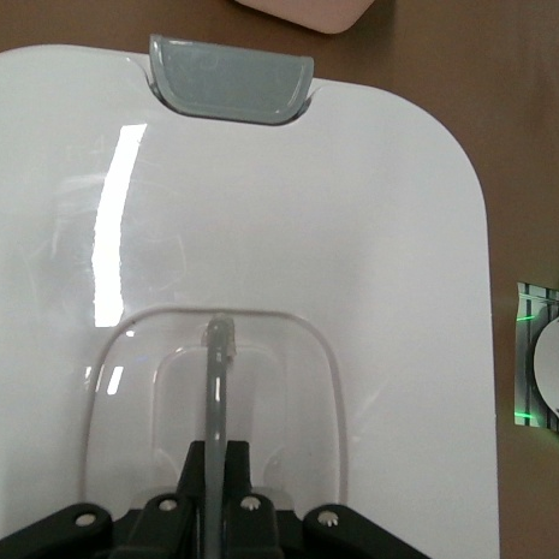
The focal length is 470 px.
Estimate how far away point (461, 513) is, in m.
0.170
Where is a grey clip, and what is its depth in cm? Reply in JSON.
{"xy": [210, 81], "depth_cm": 18.0}
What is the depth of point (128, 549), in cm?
9.3
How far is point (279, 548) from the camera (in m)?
0.094
